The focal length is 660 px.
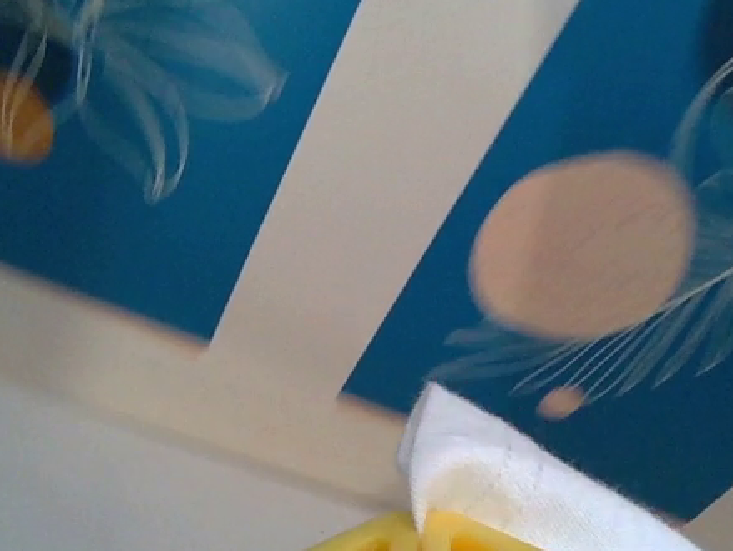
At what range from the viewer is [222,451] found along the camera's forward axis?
65.0 cm

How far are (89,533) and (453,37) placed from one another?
47.3 centimetres

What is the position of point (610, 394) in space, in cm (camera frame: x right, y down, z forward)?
(22.4, 10.9, 58.4)

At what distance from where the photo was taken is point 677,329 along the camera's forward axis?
0.541 meters

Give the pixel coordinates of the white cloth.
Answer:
(546, 488)

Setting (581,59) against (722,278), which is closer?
(581,59)

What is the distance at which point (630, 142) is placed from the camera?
458 mm

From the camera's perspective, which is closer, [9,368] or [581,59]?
[581,59]

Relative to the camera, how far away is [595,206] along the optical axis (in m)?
0.486

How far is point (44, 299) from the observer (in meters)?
0.562

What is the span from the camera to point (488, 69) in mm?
439

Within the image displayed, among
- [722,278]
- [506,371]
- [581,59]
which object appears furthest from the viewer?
[506,371]

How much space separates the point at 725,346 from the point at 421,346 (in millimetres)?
265

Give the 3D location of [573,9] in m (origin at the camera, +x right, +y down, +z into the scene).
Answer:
(0.132, -0.170, 0.415)

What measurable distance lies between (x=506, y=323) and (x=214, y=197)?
0.256 m

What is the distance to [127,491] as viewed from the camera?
1.907 ft

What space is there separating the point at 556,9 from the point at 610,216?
0.518 feet

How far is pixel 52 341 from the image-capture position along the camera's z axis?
23.07 inches
